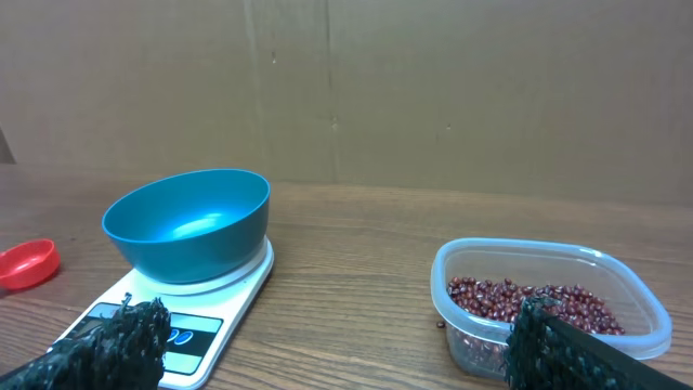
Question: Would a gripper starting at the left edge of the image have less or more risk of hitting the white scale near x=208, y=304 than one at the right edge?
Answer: more

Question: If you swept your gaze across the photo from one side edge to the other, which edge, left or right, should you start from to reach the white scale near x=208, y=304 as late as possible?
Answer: right

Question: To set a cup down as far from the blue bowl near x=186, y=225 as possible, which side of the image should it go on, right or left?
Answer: right

